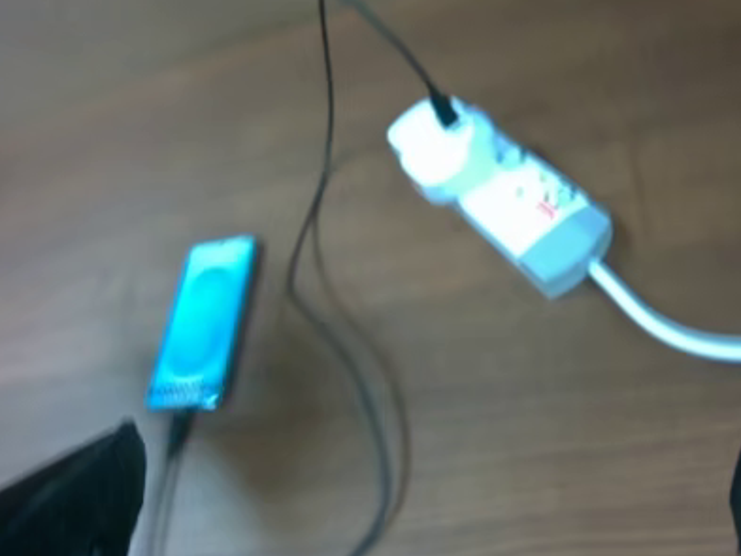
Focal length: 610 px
Query: What's the sideways correction so the jaws line up with the phone at (x=191, y=374)? Use inches. Use a full sentence.
Result: The lateral shift required before the jaws line up with the phone at (x=191, y=374) is 7.4 inches to the left.
Query: Robot self-check: advance 6 inches in gripper direction; still short of the phone at (x=191, y=374)? Reply YES or NO.
Result: YES
